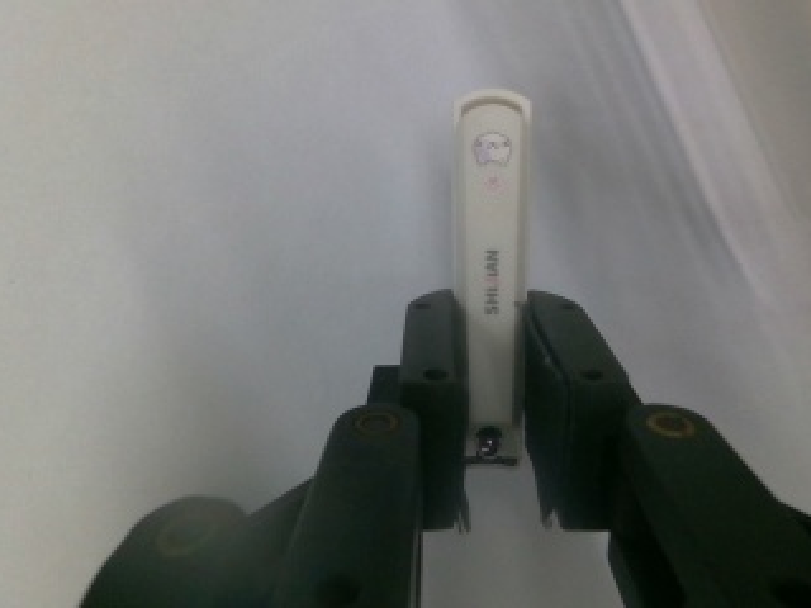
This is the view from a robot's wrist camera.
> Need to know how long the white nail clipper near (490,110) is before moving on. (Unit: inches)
2.4 in.
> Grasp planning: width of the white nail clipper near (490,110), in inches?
0.4 in.
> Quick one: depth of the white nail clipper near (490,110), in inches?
3.4 in.
